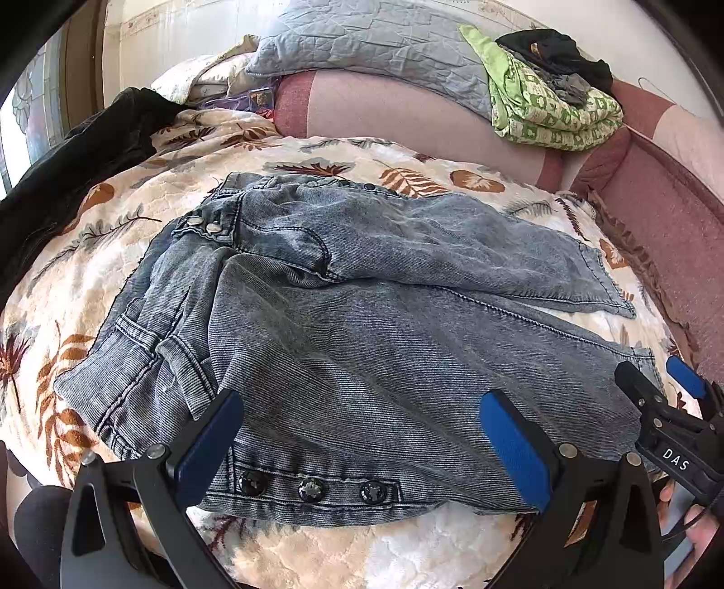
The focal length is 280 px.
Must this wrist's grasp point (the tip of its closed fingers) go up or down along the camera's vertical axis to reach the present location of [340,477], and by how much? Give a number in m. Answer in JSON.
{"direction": "down", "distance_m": 0.050}

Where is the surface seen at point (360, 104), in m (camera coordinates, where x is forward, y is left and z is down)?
(0.503, 0.001, -0.470)

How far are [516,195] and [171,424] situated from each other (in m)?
0.631

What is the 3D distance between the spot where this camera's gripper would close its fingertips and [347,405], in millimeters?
21

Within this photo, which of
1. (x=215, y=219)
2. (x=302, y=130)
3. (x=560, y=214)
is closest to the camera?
(x=215, y=219)

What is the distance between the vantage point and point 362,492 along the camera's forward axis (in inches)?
4.73

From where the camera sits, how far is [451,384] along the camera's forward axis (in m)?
0.176

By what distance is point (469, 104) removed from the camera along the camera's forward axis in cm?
47.7

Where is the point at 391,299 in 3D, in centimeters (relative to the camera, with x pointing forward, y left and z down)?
(21.5, -2.4, -0.9)

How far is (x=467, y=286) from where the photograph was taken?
0.229 m

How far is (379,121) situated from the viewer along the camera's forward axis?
0.525 metres

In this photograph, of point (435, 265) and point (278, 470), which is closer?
point (278, 470)

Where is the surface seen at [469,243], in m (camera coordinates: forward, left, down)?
(0.267, -0.114, -0.070)

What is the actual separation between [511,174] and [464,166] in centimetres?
16.2

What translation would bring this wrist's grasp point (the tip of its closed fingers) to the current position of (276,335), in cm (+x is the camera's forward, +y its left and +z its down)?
(1.6, 4.6, -2.2)

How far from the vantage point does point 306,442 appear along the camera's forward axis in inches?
5.02

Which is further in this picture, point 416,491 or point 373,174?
point 373,174

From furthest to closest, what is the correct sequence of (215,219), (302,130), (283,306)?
(302,130) > (215,219) > (283,306)

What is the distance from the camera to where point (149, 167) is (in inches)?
12.56

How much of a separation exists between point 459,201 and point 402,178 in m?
0.113

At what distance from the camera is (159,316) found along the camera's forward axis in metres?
0.145

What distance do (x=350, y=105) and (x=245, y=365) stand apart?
0.625 metres

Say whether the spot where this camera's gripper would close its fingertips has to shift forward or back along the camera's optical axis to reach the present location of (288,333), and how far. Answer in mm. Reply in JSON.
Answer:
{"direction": "forward", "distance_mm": 32}

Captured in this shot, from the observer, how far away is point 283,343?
14.6 cm

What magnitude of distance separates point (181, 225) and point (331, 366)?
0.610 ft

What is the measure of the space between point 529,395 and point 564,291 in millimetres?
152

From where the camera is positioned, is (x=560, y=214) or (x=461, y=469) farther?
(x=560, y=214)
